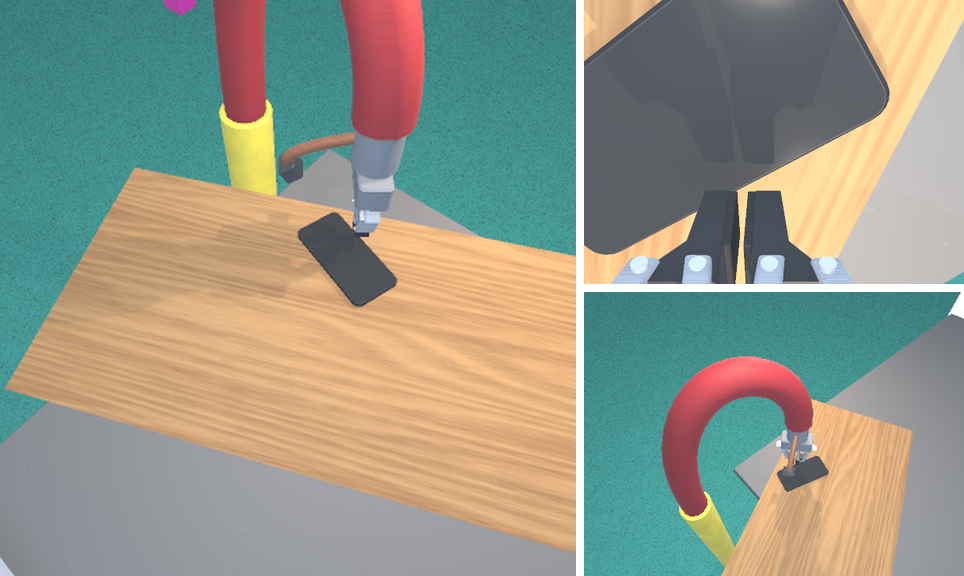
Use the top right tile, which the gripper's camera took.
Q1. Next: the surface at (793, 193) or the phone at (698, 101), which is closer to the camera? Answer in a sentence.
A1. Pretty sure it's the phone at (698, 101).

Q2. I want to know how far the surface at (793, 193) is from the surface at (592, 30). Roughly is fine. Tell me briefly.
A2. Around 0.10 metres.

Q3. Relative to the camera, is the surface at (592, 30) nearer than the surface at (807, 193)?
A3. yes

Q4. Work out how far the surface at (930, 164) is from the camera's viewpoint. Roughly is fine. Answer in a sentence.
A4. Its depth is about 0.15 metres.

